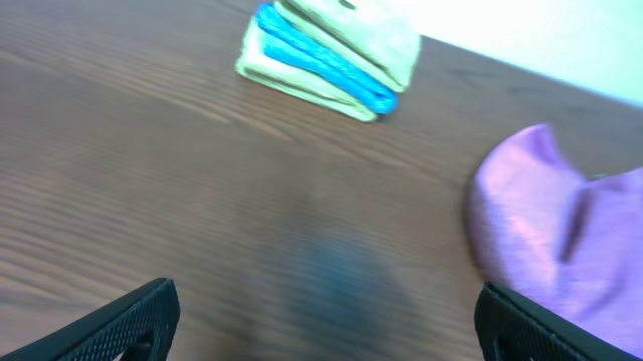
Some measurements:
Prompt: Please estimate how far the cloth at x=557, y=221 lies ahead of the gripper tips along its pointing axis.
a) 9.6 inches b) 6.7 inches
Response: b

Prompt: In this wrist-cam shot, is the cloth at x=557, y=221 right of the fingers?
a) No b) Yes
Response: b

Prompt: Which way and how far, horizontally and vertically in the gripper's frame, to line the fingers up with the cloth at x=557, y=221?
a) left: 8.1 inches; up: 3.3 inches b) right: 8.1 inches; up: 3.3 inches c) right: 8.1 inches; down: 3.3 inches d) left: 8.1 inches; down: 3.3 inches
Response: c

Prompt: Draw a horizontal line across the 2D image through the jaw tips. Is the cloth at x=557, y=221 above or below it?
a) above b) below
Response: a

